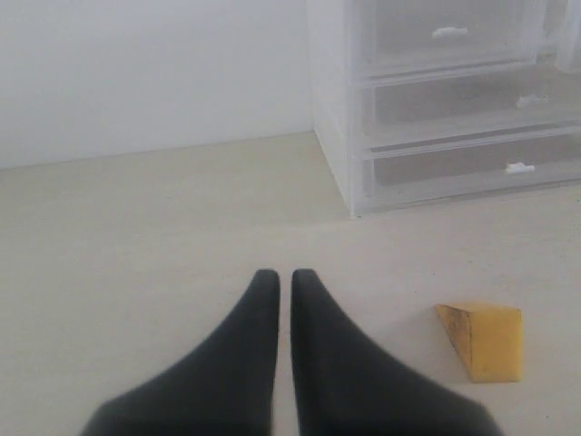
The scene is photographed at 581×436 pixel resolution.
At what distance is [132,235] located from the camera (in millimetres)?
493

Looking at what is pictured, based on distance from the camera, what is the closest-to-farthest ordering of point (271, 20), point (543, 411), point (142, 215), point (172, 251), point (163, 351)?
1. point (543, 411)
2. point (163, 351)
3. point (172, 251)
4. point (142, 215)
5. point (271, 20)

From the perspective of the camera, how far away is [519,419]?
0.282 m

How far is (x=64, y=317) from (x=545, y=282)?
16.25 inches

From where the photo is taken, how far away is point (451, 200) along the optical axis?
491mm

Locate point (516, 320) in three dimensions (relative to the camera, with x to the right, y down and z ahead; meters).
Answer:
(0.148, 0.079, 0.293)

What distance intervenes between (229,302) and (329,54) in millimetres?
275

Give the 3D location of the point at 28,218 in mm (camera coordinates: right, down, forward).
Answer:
(-315, 25, 546)

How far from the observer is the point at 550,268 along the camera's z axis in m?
0.392

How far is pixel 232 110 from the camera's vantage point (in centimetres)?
65.7

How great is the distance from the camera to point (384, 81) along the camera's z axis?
0.415 metres

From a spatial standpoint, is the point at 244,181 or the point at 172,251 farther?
the point at 244,181

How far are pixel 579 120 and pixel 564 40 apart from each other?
0.289 feet

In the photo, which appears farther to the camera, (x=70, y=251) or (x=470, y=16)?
(x=70, y=251)

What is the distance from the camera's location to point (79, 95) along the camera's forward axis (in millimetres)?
625

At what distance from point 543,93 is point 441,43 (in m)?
0.117

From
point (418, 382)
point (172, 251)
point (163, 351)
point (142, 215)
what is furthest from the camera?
point (142, 215)

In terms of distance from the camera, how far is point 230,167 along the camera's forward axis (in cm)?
61.3

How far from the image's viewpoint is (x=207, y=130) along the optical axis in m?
0.669

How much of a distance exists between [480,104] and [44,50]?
1.770 feet

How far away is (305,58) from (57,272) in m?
0.410

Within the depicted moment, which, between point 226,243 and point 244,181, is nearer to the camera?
point 226,243

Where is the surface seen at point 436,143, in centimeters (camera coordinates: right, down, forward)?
(15.0, -5.5, 45.7)
